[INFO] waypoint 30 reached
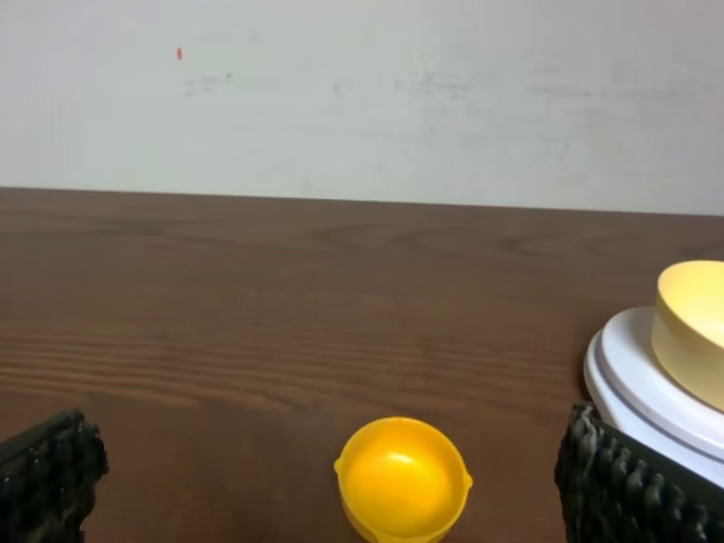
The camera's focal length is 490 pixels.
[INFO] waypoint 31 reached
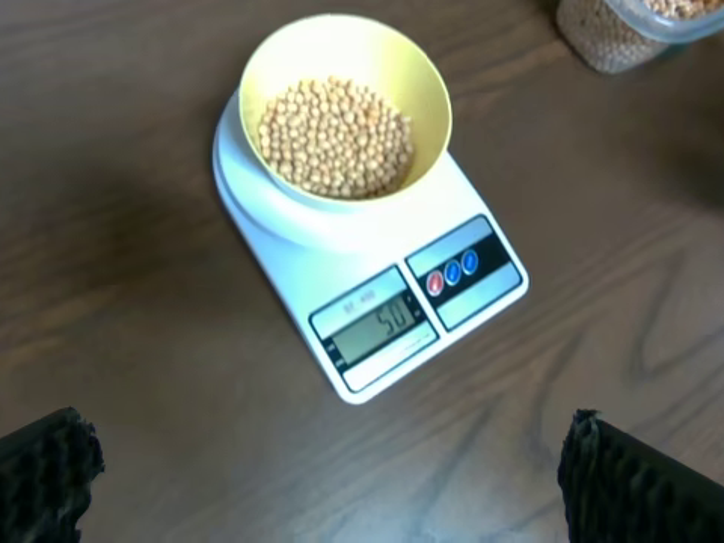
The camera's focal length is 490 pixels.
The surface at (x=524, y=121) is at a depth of 39.4 centimeters.
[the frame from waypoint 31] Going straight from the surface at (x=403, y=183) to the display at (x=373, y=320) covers 8.6 centimeters.
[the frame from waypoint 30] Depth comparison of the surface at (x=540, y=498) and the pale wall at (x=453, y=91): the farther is the pale wall at (x=453, y=91).
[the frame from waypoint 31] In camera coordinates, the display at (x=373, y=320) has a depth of 30.5 centimeters.
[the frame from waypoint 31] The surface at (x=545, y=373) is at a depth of 33.8 centimeters.
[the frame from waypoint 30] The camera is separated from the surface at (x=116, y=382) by 32.3 centimeters.
